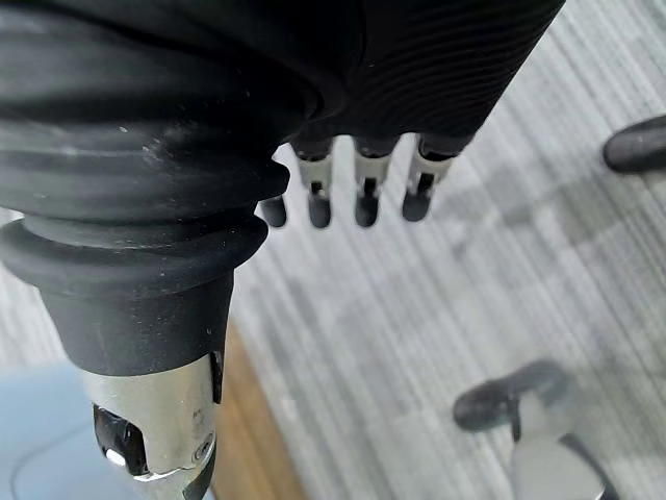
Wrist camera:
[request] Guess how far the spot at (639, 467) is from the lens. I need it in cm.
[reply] 46.3
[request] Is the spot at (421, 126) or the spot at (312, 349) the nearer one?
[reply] spot at (421, 126)
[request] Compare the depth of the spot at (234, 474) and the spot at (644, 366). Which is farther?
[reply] spot at (234, 474)
